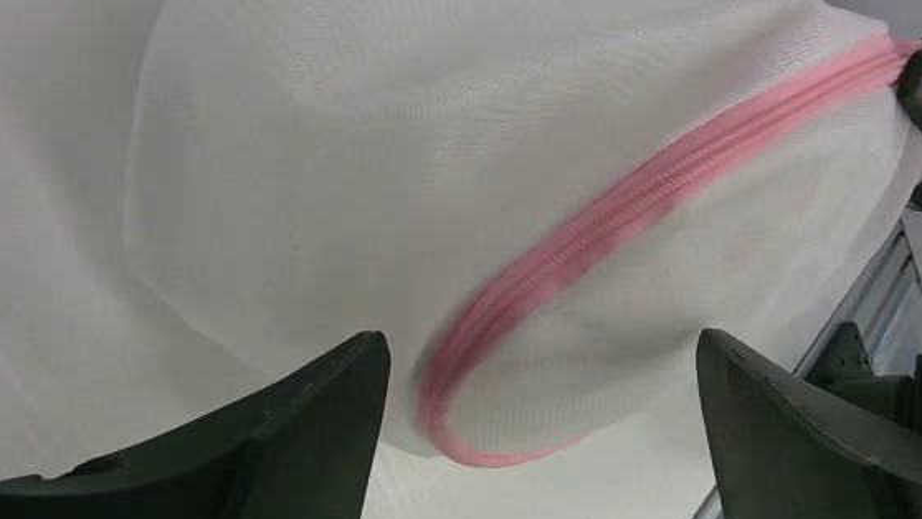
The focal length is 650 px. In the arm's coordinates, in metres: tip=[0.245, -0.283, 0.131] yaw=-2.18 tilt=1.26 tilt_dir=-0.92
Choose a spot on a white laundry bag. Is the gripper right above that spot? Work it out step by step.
White laundry bag: pixel (577, 157)
Where the gripper would land: (539, 348)
Error right in the picture ≈ -0.015 m (measured parallel to the ground, though from here the point appears right of the landing spot)
Error up in the picture ≈ 0.034 m
Picture right, in the arm's axes = (cos(yaw), sin(yaw)) = (cos(-2.18), sin(-2.18)) = (-0.572, -0.820)
Picture up, in the arm's axes = (-sin(yaw), cos(yaw)) = (0.820, -0.572)
Move = error right * picture right + error up * picture up = -0.015 * (-0.572, -0.820) + 0.034 * (0.820, -0.572) = (0.036, -0.007) m
New position = tip + move = (0.245, -0.283) + (0.036, -0.007) = (0.281, -0.290) m
Length of the move = sqrt(0.036^2 + (-0.007)^2) = 0.037 m
Lined up (within 0.02 m)? 0.037 >= 0.02, so no
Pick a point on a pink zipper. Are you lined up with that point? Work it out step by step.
Pink zipper: pixel (749, 128)
Where the gripper would land: (539, 348)
Error right in the picture ≈ 0.006 m
Error up in the picture ≈ 0.037 m
Picture right, in the arm's axes = (cos(yaw), sin(yaw)) = (cos(-2.18), sin(-2.18)) = (-0.572, -0.820)
Picture up, in the arm's axes = (-sin(yaw), cos(yaw)) = (0.820, -0.572)
Move = error right * picture right + error up * picture up = 0.006 * (-0.572, -0.820) + 0.037 * (0.820, -0.572) = (0.027, -0.026) m
New position = tip + move = (0.245, -0.283) + (0.027, -0.026) = (0.272, -0.309) m
Length of the move = sqrt(0.027^2 + (-0.026)^2) = 0.037 m
Lined up (within 0.02 m)? 0.037 >= 0.02, so no
